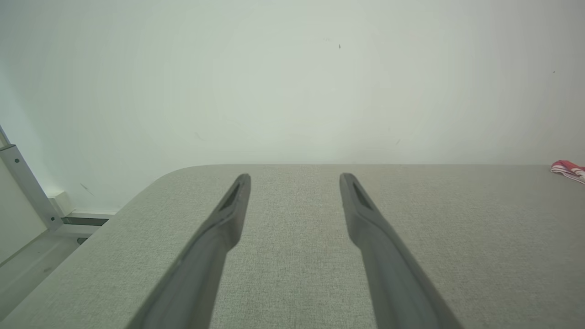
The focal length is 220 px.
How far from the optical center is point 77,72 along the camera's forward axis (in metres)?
0.61

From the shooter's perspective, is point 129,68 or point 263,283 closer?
point 263,283

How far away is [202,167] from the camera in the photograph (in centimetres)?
53.2

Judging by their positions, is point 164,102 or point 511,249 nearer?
point 511,249

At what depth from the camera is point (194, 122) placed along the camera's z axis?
25.47 inches

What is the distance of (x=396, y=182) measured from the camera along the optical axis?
409mm

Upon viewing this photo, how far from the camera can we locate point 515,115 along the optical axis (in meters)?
0.59

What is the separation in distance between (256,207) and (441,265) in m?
0.26

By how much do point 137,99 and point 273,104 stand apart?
0.39m

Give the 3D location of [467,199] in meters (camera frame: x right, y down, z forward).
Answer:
(0.281, 0.065, 0.352)

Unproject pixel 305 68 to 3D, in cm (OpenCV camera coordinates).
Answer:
(3.3, -23.1, 56.7)

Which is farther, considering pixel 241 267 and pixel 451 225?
pixel 451 225

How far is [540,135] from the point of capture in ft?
2.00

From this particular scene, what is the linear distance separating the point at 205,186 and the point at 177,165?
339 mm

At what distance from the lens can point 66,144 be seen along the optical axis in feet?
2.32

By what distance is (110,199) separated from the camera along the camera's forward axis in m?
0.79

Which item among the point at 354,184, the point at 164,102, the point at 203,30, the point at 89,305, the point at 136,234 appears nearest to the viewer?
the point at 354,184

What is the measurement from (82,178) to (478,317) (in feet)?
3.54

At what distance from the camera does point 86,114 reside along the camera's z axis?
657 mm

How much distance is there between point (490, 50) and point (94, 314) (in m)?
0.87

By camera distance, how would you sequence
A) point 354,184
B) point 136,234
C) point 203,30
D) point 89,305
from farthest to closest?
1. point 203,30
2. point 136,234
3. point 89,305
4. point 354,184

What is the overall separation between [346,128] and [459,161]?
0.36 metres

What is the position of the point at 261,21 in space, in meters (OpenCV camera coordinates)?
(-0.074, -0.330, 0.528)
